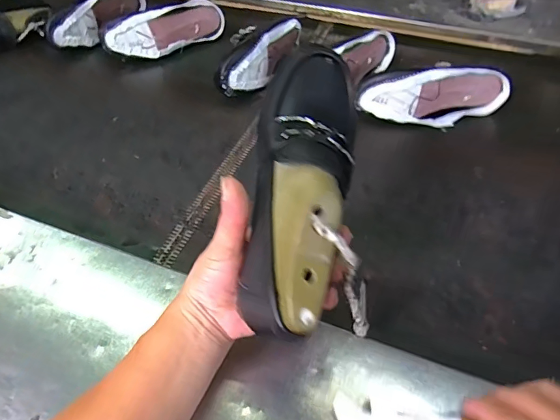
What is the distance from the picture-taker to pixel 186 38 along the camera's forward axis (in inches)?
33.67

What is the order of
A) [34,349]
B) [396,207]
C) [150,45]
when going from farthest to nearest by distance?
[150,45] > [396,207] > [34,349]

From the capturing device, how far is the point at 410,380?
383mm

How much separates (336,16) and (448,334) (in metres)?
0.710

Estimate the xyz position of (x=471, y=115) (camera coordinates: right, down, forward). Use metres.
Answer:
(0.311, -0.155, 0.719)

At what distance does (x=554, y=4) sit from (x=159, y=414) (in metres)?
1.051

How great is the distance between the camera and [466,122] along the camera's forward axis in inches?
28.08

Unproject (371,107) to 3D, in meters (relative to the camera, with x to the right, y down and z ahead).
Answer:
(0.143, -0.161, 0.683)

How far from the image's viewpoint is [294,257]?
0.927 feet

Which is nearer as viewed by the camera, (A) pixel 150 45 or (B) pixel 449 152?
(B) pixel 449 152

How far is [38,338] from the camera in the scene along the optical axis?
0.409 meters

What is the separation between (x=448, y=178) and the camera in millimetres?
622

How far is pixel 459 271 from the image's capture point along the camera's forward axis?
509 mm

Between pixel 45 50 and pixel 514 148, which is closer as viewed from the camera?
pixel 514 148

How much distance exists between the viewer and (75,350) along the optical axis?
0.399 meters

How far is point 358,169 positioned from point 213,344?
1.165ft

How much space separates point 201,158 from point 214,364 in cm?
36.8

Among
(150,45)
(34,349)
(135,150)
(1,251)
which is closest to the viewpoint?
(34,349)

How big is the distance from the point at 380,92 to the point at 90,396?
55.7cm

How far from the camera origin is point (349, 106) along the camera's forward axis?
1.196 ft

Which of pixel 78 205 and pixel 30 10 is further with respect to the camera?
pixel 30 10

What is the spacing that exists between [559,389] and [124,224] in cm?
48.1

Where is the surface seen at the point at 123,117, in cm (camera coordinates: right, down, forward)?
(-26.2, -15.5, 71.5)
